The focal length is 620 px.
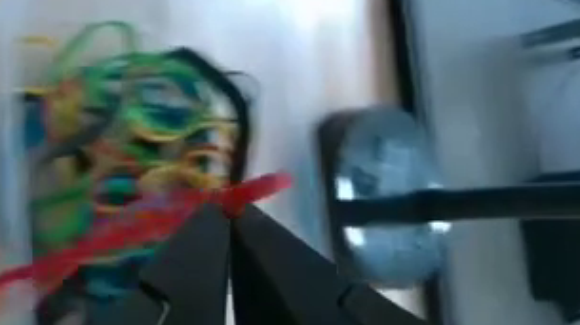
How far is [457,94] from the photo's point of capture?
8.310 ft

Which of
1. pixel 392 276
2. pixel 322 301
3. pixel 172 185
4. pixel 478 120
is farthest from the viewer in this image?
pixel 478 120

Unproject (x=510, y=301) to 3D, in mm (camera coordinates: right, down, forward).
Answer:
(829, 530, 2579)

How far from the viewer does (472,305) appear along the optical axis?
2356 mm

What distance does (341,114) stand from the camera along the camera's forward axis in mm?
438

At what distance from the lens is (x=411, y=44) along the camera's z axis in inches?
20.29

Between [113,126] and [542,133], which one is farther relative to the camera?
[542,133]

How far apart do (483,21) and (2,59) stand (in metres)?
2.769

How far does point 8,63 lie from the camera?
0.876 ft

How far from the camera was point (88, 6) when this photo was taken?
30.5 cm

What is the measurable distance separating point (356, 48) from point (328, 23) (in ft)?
0.117

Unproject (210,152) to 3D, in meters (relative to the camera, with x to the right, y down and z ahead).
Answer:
(-0.040, -0.005, 0.302)

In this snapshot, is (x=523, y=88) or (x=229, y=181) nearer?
(x=229, y=181)

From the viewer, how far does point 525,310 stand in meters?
2.659

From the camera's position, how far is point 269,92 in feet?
1.319

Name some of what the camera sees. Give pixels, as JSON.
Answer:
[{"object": "red rubber band", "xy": [92, 249]}]

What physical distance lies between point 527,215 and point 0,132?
312 mm

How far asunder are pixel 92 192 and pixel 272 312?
0.632 ft
